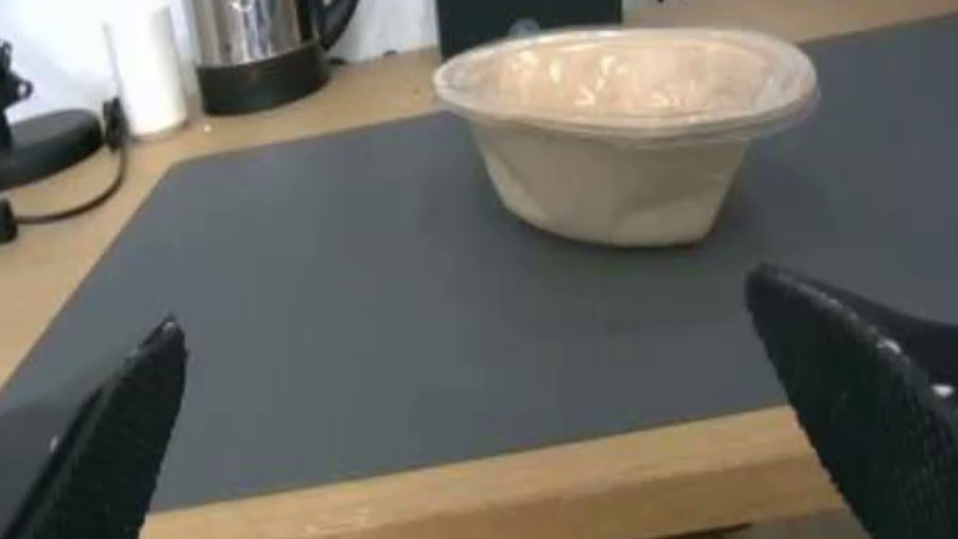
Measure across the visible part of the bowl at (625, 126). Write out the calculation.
Actual span ≈ 11.7 cm
Endpoints: (625, 28), (625, 247)
Span in the image = 247 - 28 = 219 px
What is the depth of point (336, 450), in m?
0.256
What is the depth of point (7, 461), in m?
0.082
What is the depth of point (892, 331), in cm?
9.3
